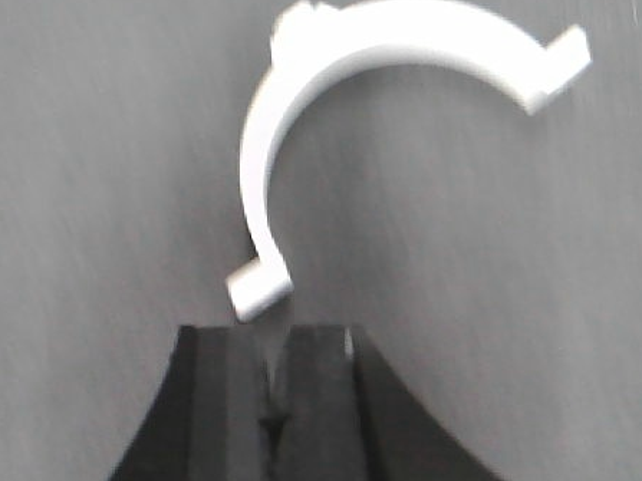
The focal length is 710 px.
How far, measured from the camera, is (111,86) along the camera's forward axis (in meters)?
0.264

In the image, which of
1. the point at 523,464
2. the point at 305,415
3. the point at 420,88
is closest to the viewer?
the point at 305,415

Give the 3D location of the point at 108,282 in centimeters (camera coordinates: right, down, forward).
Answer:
(-7.6, 1.5, 25.1)

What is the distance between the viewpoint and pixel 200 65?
0.266m

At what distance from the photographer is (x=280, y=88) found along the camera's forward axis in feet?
0.811

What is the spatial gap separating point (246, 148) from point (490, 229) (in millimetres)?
90

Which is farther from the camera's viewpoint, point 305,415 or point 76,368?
point 76,368

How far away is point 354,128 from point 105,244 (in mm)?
100

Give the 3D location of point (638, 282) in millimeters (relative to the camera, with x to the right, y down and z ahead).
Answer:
(108, 14, 255)

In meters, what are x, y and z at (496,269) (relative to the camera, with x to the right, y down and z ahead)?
(0.060, 0.010, 0.254)

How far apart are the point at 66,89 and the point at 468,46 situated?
0.151 m

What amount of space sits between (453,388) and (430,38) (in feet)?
0.404

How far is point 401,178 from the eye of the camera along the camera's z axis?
10.21 inches

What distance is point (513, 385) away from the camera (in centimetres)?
24.7

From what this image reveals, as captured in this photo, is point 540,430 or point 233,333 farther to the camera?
point 540,430

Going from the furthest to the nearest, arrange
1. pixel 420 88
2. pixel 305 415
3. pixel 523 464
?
pixel 420 88
pixel 523 464
pixel 305 415

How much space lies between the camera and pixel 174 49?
10.51 inches

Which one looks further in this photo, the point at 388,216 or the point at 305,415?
the point at 388,216

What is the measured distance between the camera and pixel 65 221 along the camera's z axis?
255 millimetres

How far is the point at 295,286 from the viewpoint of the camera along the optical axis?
0.252 m

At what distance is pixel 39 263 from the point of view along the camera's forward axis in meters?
0.252

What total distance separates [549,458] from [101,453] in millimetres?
147

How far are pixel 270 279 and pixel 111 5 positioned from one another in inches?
5.03
